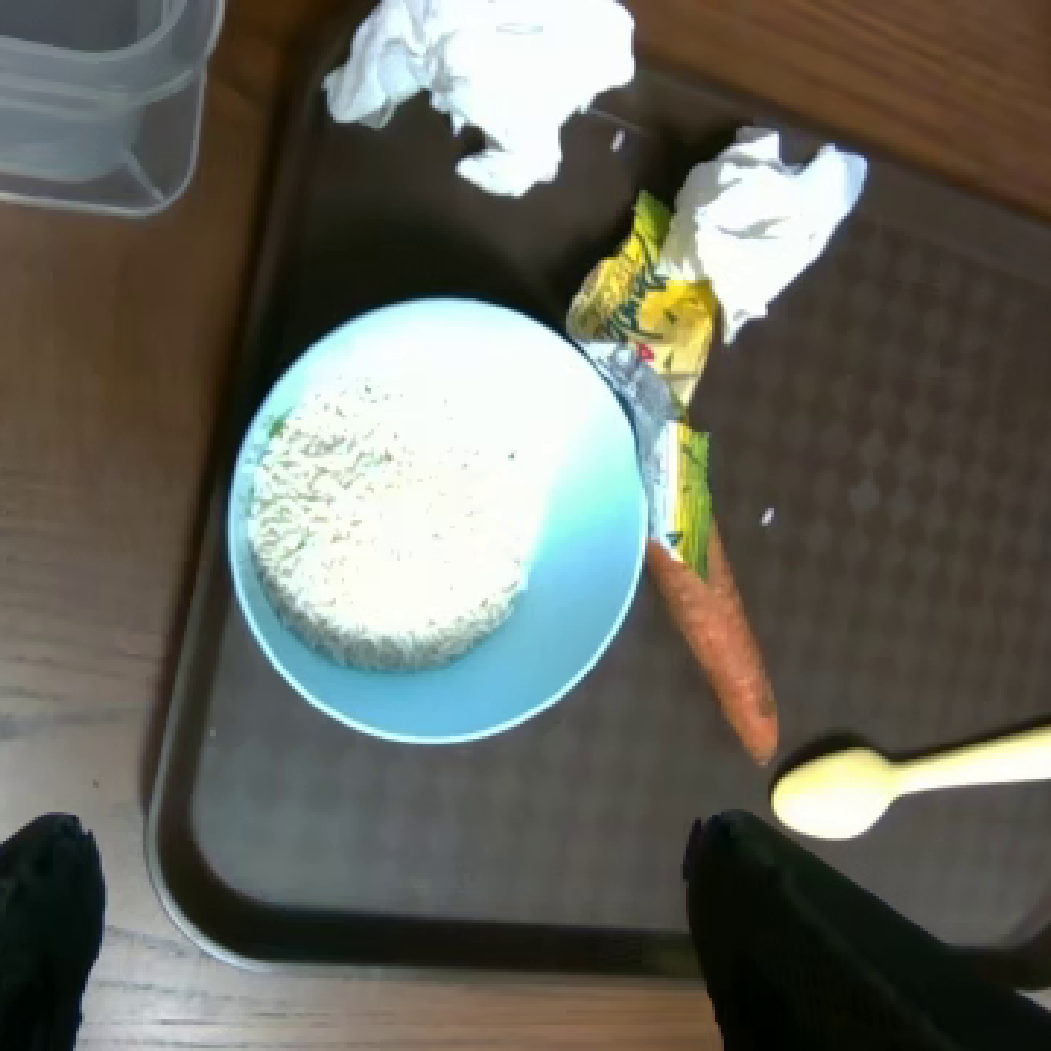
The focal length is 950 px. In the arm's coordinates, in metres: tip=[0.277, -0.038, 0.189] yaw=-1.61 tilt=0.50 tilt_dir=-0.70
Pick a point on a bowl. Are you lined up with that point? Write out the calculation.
Bowl: at (491, 351)
Going straight down, the gripper lands at: (172, 599)
Gap right in the image ~ 0.084 m
Gap up in the image ~ 0.072 m
Image right, in the arm's axes = (cos(yaw), sin(yaw)) = (cos(-1.61), sin(-1.61)) = (-0.039, -0.999)
Image up, in the arm's axes = (-sin(yaw), cos(yaw)) = (0.999, -0.039)
Move = gap right * image right + gap up * image up = 0.084 * (-0.039, -0.999) + 0.072 * (0.999, -0.039) = (0.069, -0.087) m
Target = tip + move = (0.277, -0.038) + (0.069, -0.087) = (0.346, -0.125) m
Distance to move = sqrt(0.069**2 + (-0.087)**2) = 0.111 m
Lined up (within 0.02 m)? 0.111 >= 0.02, so no
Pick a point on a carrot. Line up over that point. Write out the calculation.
Carrot: at (702, 599)
Going straight down, the gripper lands at: (172, 599)
Gap right in the image ~ 0.166 m
Gap up in the image ~ -0.003 m
Image right, in the arm's axes = (cos(yaw), sin(yaw)) = (cos(-1.61), sin(-1.61)) = (-0.039, -0.999)
Image up, in the arm's axes = (-sin(yaw), cos(yaw)) = (0.999, -0.039)
Move = gap right * image right + gap up * image up = 0.166 * (-0.039, -0.999) + (-0.003) * (0.999, -0.039) = (-0.009, -0.166) m
Target = tip + move = (0.277, -0.038) + (-0.009, -0.166) = (0.268, -0.204) m
Distance to move = sqrt((-0.009)**2 + (-0.166)**2) = 0.166 m
Lined up before the move (within 0.02 m)? 0.166 >= 0.02, so no
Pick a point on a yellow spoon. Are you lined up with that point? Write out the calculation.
Yellow spoon: at (830, 798)
Going straight down, the gripper lands at: (172, 599)
Gap right in the image ~ 0.236 m
Gap up in the image ~ -0.082 m
Image right, in the arm's axes = (cos(yaw), sin(yaw)) = (cos(-1.61), sin(-1.61)) = (-0.039, -0.999)
Image up, in the arm's axes = (-sin(yaw), cos(yaw)) = (0.999, -0.039)
Move = gap right * image right + gap up * image up = 0.236 * (-0.039, -0.999) + (-0.082) * (0.999, -0.039) = (-0.091, -0.233) m
Target = tip + move = (0.277, -0.038) + (-0.091, -0.233) = (0.186, -0.271) m
Distance to move = sqrt((-0.091)**2 + (-0.233)**2) = 0.250 m
Lined up (within 0.02 m)? 0.250 >= 0.02, so no
